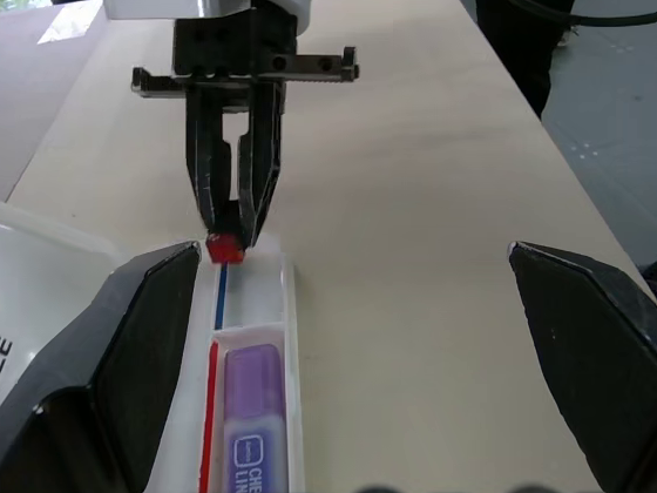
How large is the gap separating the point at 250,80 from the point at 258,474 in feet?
0.52

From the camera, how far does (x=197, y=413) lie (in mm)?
213

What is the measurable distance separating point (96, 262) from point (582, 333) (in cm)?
25.0

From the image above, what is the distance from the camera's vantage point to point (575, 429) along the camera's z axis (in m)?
0.08

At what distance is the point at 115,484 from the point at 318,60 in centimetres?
16.7

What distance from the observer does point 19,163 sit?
1.239 feet

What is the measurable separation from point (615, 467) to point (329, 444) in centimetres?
14.3

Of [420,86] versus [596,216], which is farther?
[420,86]

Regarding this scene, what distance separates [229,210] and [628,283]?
18.0cm

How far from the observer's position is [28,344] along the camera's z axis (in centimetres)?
20.8

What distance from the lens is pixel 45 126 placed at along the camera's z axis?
41.4 centimetres

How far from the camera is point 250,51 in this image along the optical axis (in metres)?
0.18

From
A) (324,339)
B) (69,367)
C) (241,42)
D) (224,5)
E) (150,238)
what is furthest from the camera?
(150,238)

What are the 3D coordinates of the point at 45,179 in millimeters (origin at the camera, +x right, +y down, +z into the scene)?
(-224, -53, 358)

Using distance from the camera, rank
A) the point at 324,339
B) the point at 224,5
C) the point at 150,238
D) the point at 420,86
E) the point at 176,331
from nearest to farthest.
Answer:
the point at 176,331 < the point at 224,5 < the point at 324,339 < the point at 150,238 < the point at 420,86

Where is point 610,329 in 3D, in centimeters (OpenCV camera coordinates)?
(4.3, 1.3, 7.2)

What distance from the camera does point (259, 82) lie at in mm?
198

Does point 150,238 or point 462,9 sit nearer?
point 150,238

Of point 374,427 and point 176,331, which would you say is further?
point 374,427

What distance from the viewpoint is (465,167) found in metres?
0.30

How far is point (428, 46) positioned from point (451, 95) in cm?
8.3

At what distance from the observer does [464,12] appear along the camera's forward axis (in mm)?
442

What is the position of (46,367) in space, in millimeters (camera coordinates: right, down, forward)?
(-38, 16, 61)
